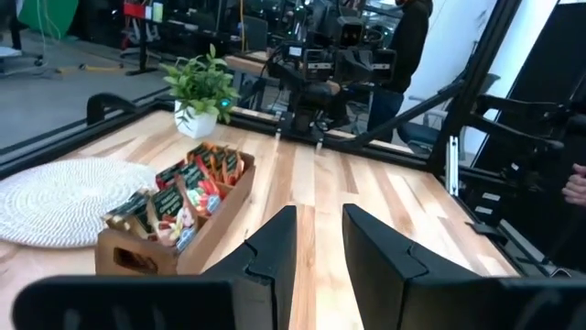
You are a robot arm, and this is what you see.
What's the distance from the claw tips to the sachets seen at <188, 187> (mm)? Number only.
264
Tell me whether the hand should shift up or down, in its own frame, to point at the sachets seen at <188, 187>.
down
